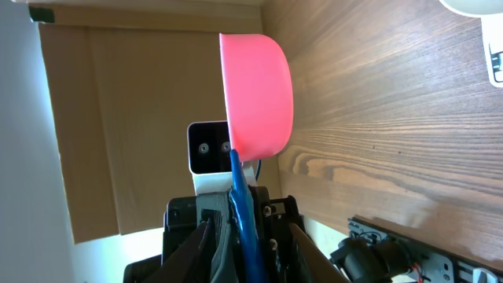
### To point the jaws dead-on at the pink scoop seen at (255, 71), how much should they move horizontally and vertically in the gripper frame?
right 0.3 centimetres and up 4.9 centimetres

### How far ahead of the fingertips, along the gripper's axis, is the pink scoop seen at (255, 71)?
about 6.3 centimetres

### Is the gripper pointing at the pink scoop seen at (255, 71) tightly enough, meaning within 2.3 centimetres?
no

